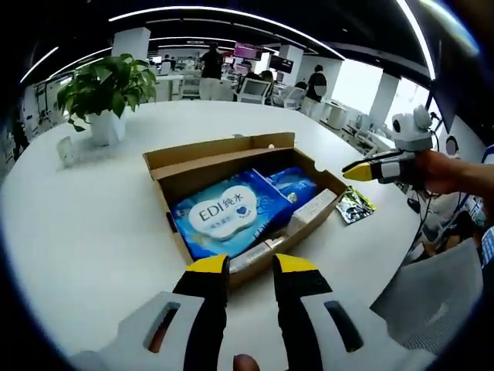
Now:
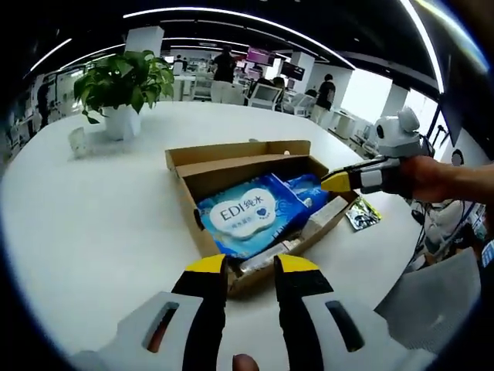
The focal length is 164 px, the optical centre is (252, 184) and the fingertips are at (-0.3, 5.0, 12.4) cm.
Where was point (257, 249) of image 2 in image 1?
[237, 249]
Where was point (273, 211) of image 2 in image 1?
[254, 208]
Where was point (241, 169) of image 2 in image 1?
[219, 167]
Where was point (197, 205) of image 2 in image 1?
[171, 207]
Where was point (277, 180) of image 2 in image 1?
[258, 176]
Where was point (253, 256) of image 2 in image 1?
[234, 258]
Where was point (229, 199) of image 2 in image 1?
[208, 198]
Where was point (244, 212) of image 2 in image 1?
[223, 212]
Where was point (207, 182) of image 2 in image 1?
[186, 182]
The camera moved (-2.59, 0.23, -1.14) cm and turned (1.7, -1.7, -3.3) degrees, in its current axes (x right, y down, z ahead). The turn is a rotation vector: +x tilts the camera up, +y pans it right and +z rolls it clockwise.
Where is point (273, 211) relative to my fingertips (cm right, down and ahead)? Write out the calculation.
Match in image 1: (254, 208)
Lens distortion: small
Corrected for the turn = (254, 208) rotated by (-1.7, 1.7, 3.3) degrees = (257, 213)
Shift in x = 257 - 273 = -16 px
Pixels from centre = 257 - 252 = 5 px
Depth = (focal length × move right - pixels from centre × move ahead) / shift = (164 × (-2.59) - 5 × (-1.14)) / (-16) = (-424.76 - (-5.7)) / (-16) = -419.06 / (-16) = 26.2 cm
Right of the camera = (x - centre x) × depth / focal length = (273 - 252) × 26.2 / 164 = 3.4 cm
Down from the camera = (y - centre y) × depth / focal length = (211 - 184) × 26.2 / 164 = 4.3 cm
Offset = (right, down, depth) - fingertips = (3.4, 4.3, 26.2) - (-0.3, 5.0, 12.4) = (3.7, -0.7, 13.8) cm
Would the fingertips close on that exact spot? no
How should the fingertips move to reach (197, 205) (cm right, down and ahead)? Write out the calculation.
Match in image 1: (171, 207)
Lens distortion: too large to triangulate
Depth ≈ 24.6 cm
Right of the camera ≈ -8.8 cm
Down from the camera ≈ 3.3 cm
Offset = (right, down, depth) - fingertips = (-8.8, 3.3, 24.6) - (-0.3, 5.0, 12.4) = (-8.5, -1.7, 12.2) cm
Would the fingertips close on that exact spot? no
